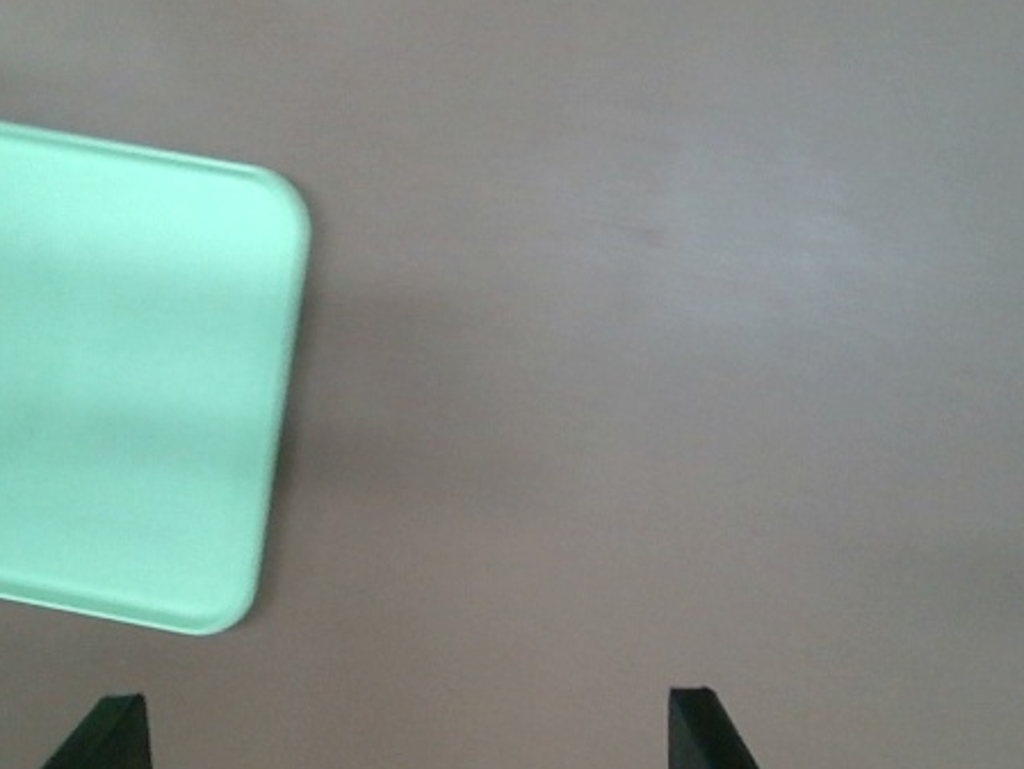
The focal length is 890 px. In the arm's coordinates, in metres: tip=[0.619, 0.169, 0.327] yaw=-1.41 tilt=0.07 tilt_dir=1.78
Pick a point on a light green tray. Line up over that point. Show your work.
Light green tray: at (85, 462)
Where the gripper would land: (484, 421)
Error right in the picture ≈ -0.225 m
Error up in the picture ≈ -0.022 m
Picture right, in the arm's axes = (cos(yaw), sin(yaw)) = (cos(-1.41), sin(-1.41)) = (0.160, -0.987)
Picture up, in the arm's axes = (-sin(yaw), cos(yaw)) = (0.987, 0.160)
Move = error right × picture right + error up × picture up = -0.225 × (0.160, -0.987) + (-0.022) × (0.987, 0.160) = (-0.058, 0.219) m
Target = tip + move = (0.619, 0.169) + (-0.058, 0.219) = (0.561, 0.388) m
Distance to move = √((-0.058)² + 0.219²) = 0.227 m
Lined up already (within 0.02 m)? 0.227 ≥ 0.02, so no
